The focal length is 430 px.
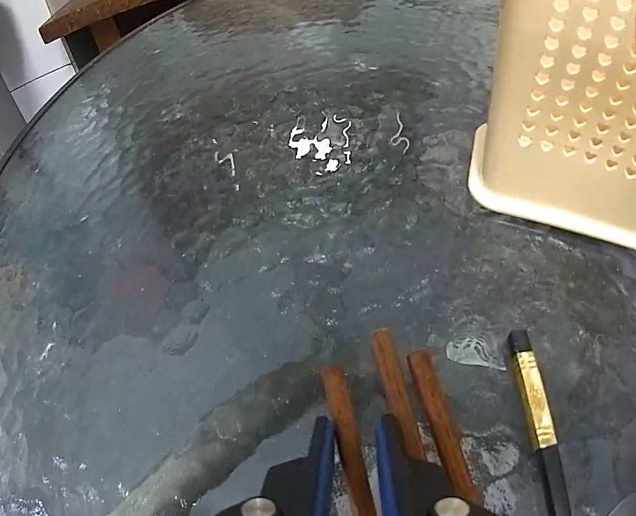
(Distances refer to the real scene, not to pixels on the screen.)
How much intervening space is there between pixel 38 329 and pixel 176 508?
0.362ft

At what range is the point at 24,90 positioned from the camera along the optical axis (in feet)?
2.256

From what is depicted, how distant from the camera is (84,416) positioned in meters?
0.141

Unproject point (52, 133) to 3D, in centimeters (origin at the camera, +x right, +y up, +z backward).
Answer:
(-20.6, 10.3, -27.6)

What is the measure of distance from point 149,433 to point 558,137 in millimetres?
182

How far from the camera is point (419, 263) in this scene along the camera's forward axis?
16.3cm

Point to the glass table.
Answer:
(218, 238)

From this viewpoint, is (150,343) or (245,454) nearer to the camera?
(245,454)

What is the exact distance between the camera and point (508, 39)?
0.375 feet

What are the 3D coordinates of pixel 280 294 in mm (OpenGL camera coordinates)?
(-14, -14, -162)

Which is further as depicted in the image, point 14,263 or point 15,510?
point 14,263

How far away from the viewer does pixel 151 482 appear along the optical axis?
12.4 cm

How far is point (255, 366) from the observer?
145mm

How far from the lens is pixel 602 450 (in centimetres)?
10.9

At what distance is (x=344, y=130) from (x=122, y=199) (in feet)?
0.401

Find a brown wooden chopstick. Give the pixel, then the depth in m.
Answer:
[348,441], 0.116 m

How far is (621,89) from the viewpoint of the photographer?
0.347ft

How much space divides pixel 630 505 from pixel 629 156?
0.122m

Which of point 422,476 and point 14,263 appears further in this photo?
point 14,263

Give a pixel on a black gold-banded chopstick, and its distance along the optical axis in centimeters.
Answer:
(533, 405), 11.7 centimeters
